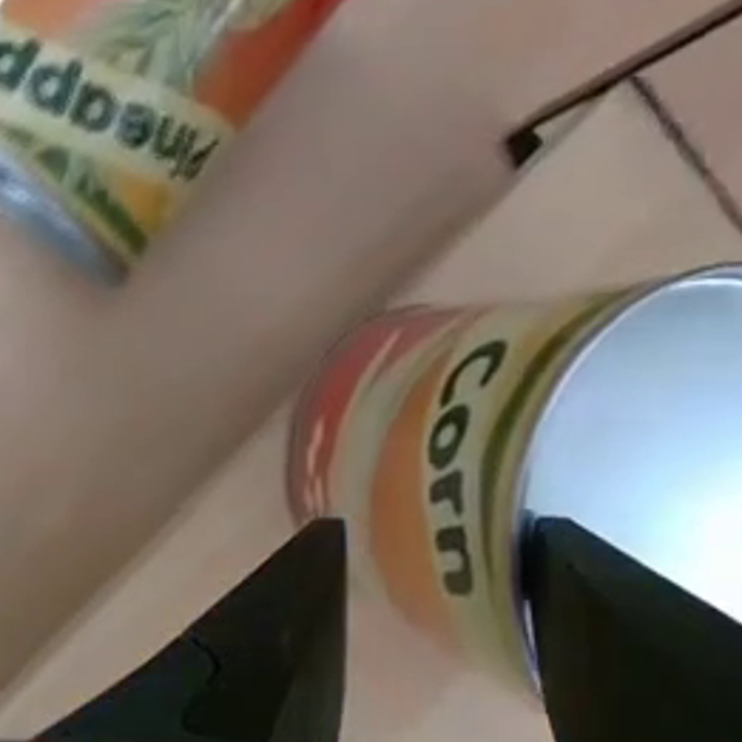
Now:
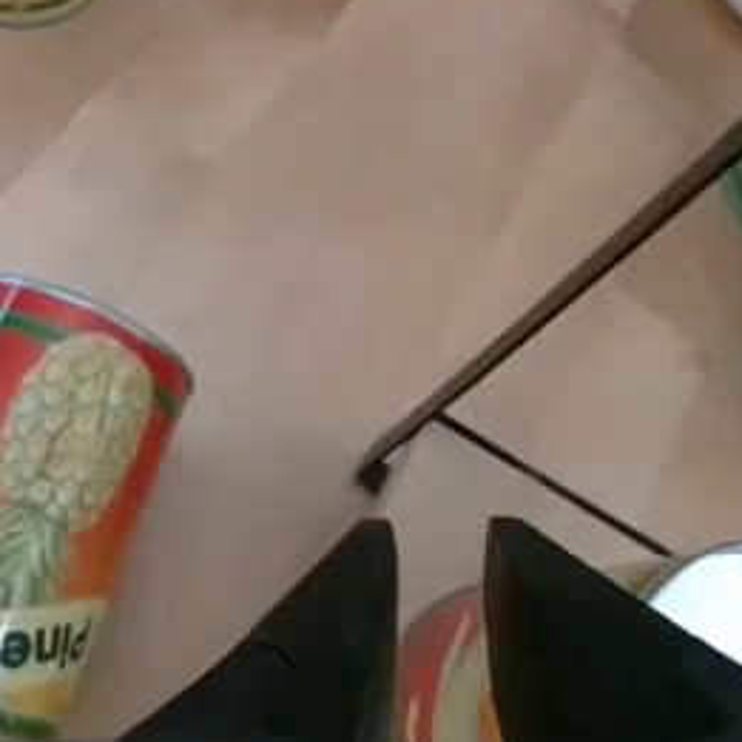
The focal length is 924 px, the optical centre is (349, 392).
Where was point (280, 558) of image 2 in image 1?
[406, 193]
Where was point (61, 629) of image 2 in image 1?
[187, 131]
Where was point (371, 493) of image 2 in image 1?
[515, 162]
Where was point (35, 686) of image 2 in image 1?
[142, 180]
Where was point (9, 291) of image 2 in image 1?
out of view
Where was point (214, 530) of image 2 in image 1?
[348, 137]
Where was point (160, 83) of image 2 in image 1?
out of view
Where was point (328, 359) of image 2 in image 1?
[523, 2]
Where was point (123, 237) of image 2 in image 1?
out of view
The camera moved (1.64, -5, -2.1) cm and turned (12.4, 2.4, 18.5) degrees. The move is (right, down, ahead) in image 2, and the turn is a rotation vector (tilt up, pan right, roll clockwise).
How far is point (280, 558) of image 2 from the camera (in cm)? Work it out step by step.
Match in image 1: (406, 193)
Lens distortion: small
Without the rotation = (406, 193) rotated by (-12.4, -2.4, -18.5) degrees = (334, 391)
Disparity in y = 391 - 558 = -167 px
Pixels from centre = 391 - 392 = -1 px
Depth = (focal length · move down - pixels from centre · move ahead) / disparity = (924 · (-5) - (-1) · (-2.1)) / (-167) = (-4620 - 2.1) / (-167) = -4622.1 / (-167) = 27.7 cm
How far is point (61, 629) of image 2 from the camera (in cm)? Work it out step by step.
Match in image 1: (187, 131)
Lens distortion: small
Without the rotation = (187, 131) rotated by (-12.4, -2.4, -18.5) degrees = (111, 402)
Disparity in y = 402 - 629 = -227 px
Pixels from centre = 402 - 392 = 10 px
Depth = (focal length · move down - pixels from centre · move ahead) / disparity = (924 · (-5) - 10 · (-2.1)) / (-227) = (-4620 - (-21)) / (-227) = -4599 / (-227) = 20.3 cm
